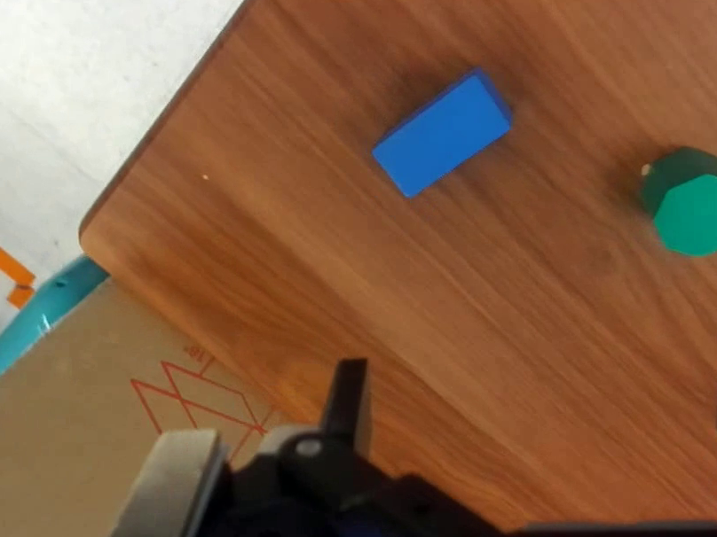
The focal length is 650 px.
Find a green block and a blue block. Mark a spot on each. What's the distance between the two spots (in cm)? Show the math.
Green block: pixel (692, 193), depth ≈ 28.4 cm
Blue block: pixel (460, 122), depth ≈ 28.8 cm
Gap across the image ≈ 10.6 cm
Depth gap = 28.8 - 28.4 = 0.4 cm
Straight-line distance = √(gap across the image² + depth gap²) = √(10.6² + 0.4²) = 10.6 cm
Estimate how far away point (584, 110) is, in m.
0.309
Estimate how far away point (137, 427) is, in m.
0.364
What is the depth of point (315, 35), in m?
0.307
